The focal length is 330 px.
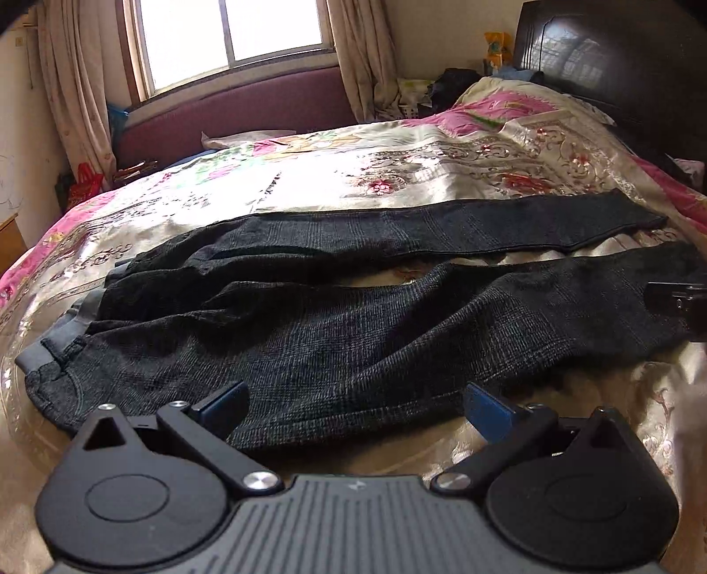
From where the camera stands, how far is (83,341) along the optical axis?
0.894 ft

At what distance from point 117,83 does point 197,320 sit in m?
2.317

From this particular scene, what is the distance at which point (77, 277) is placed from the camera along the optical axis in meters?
0.397

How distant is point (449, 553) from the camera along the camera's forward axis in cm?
4.1

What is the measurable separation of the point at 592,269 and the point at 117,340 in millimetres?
503

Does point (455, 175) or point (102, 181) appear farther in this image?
point (102, 181)

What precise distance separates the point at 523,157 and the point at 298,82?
1599 millimetres

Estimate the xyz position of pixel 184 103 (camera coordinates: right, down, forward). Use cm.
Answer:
(-107.0, -127.4, 154.5)

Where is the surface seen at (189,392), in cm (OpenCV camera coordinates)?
(-12.9, 6.5, 22.5)

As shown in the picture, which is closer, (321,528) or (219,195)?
(321,528)

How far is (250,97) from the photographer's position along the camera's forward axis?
1.573 metres

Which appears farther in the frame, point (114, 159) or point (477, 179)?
point (114, 159)

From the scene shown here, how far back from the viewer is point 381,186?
521 mm

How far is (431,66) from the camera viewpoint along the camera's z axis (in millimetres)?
1577

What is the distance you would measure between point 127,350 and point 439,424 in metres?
0.286

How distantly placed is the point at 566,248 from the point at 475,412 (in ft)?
1.058

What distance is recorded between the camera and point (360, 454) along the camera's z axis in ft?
0.610

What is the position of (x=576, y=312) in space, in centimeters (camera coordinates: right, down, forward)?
(18.9, 0.4, 23.8)

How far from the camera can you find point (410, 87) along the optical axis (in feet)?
5.240

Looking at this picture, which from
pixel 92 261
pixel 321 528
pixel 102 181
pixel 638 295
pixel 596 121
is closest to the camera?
pixel 321 528

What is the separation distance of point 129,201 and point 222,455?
3.402 ft

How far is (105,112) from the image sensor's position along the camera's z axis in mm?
1345

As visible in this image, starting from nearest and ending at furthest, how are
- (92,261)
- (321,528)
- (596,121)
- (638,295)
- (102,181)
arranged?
(321,528), (638,295), (92,261), (596,121), (102,181)
